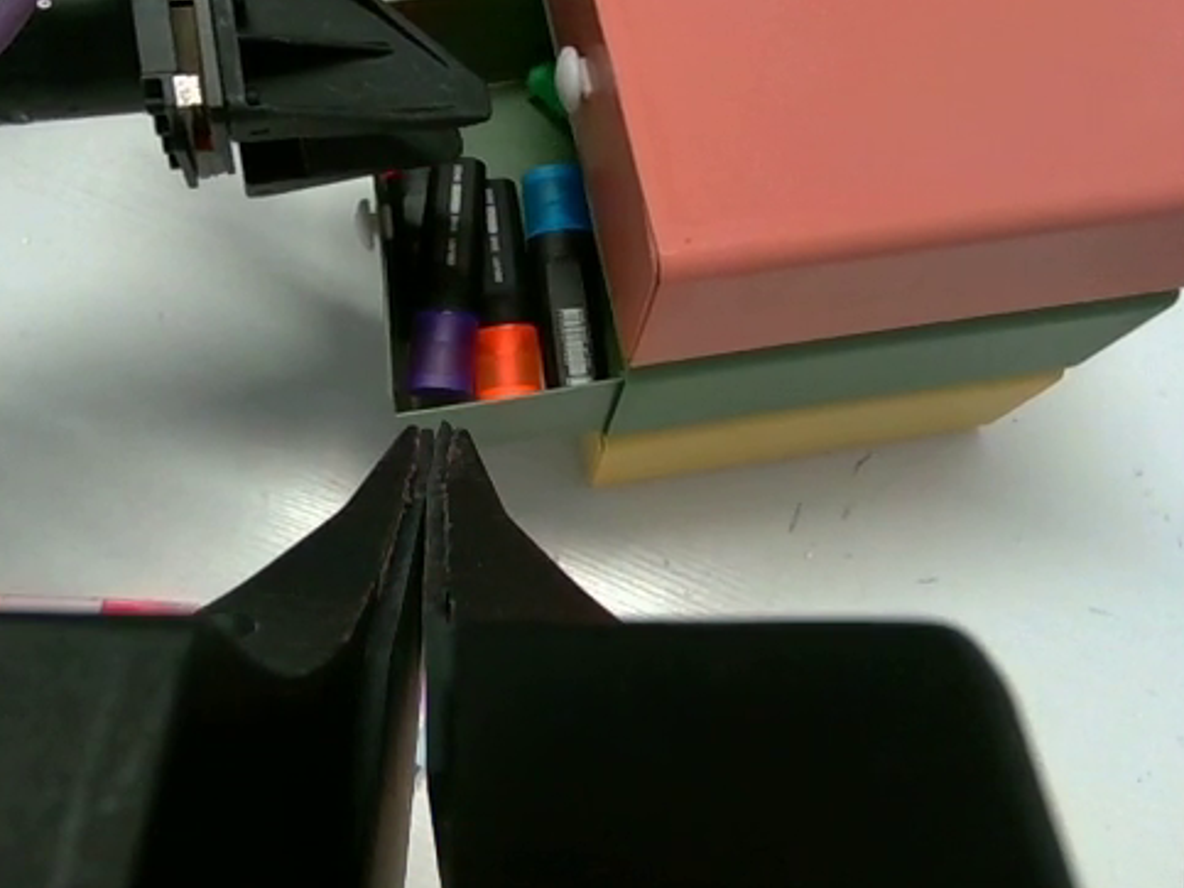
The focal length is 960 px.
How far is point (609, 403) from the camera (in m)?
0.353
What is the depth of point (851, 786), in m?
0.031
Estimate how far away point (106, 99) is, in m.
0.291
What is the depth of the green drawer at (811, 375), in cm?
36.3
